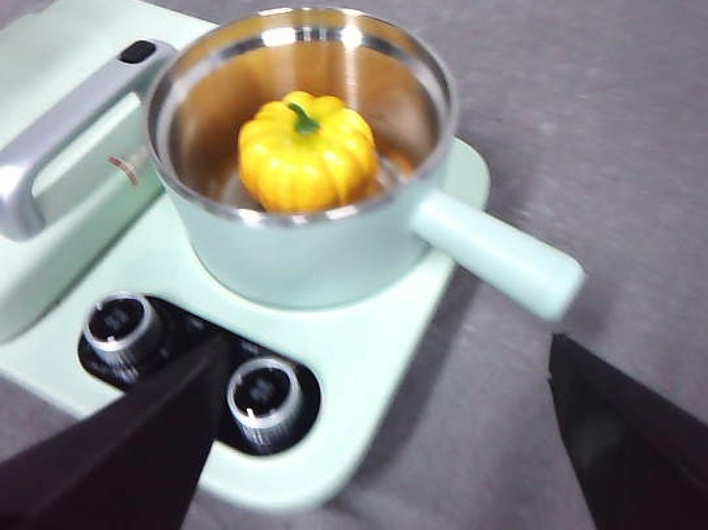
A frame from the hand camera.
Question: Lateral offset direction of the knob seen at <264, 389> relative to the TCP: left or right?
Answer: Left.

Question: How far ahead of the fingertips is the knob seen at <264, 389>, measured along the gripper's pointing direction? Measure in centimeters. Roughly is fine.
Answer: 12 centimeters.

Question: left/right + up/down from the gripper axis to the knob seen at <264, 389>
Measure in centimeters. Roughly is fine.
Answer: Left 6 centimeters, then down 10 centimeters.

